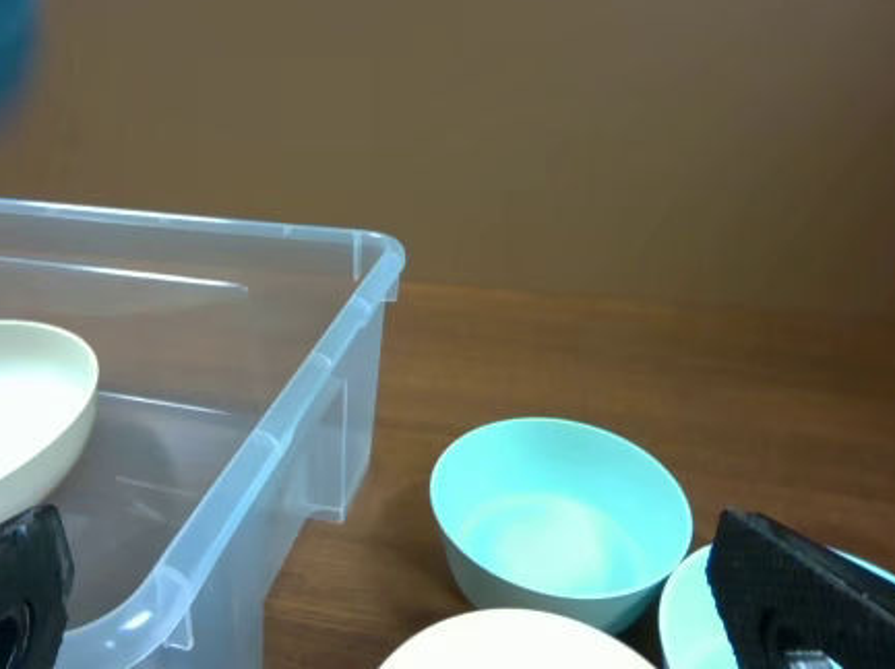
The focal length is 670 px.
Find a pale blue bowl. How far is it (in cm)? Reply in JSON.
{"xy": [559, 502], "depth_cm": 36.4}
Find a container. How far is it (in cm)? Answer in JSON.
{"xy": [228, 310], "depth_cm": 40.8}
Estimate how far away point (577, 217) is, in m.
0.596
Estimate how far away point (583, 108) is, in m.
0.556
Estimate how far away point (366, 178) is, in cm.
60.9
